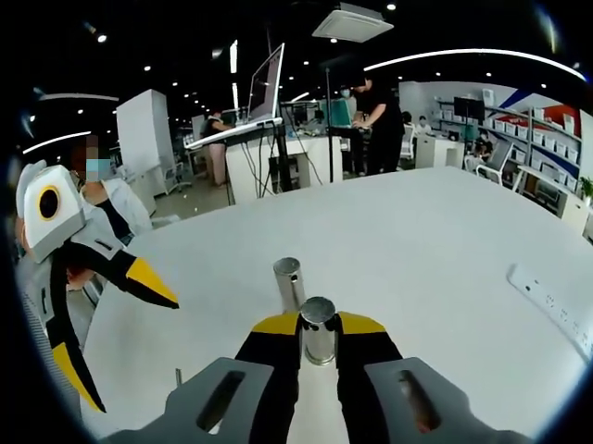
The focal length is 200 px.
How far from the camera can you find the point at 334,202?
1.294ft

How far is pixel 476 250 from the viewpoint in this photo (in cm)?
21.4

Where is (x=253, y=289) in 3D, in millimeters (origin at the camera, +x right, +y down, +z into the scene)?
(-62, 70, 203)

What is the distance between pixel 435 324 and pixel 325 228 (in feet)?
0.686

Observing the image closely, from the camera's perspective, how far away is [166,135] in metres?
3.109

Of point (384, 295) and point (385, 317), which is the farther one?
point (384, 295)

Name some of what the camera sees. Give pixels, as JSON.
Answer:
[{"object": "white power strip", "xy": [556, 305]}]

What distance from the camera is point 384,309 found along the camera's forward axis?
0.166 metres

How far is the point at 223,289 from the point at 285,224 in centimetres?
15.8

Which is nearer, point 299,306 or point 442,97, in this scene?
point 299,306

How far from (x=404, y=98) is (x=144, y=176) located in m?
6.864

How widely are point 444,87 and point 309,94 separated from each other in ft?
12.405

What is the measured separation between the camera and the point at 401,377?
4.3cm

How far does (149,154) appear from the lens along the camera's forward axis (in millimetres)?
2584

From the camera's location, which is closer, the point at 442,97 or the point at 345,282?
the point at 345,282

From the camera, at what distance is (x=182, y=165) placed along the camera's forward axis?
381.7 cm

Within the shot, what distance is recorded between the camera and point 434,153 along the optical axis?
2503 millimetres

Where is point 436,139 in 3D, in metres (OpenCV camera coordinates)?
(2.032, -1.390, 2.427)
